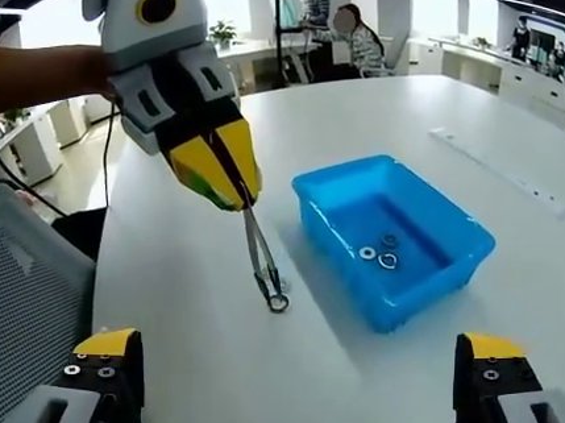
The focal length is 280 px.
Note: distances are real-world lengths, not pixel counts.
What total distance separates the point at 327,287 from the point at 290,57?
2.274m

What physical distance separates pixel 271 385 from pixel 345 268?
0.107 m

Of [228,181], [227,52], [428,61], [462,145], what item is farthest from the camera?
[428,61]

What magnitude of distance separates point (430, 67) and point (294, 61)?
5.422 ft

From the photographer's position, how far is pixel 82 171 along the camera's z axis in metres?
2.241

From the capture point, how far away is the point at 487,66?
223.3 centimetres

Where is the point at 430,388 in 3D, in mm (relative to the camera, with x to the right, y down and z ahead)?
(101, 125, 146)

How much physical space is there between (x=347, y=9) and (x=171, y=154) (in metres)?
2.244

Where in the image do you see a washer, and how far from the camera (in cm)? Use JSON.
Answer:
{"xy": [277, 303], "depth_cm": 22.3}

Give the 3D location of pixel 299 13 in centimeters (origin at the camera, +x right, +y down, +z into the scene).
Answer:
(9.3, -135.8, 156.3)

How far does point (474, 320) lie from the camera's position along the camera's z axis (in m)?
0.179

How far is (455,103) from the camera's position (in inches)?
24.35

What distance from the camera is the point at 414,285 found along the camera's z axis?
21.7cm

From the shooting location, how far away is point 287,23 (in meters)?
1.575

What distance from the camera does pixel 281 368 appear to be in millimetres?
178

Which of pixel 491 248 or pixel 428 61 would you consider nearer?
pixel 491 248

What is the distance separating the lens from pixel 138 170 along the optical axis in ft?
1.471

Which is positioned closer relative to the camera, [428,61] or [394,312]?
[394,312]
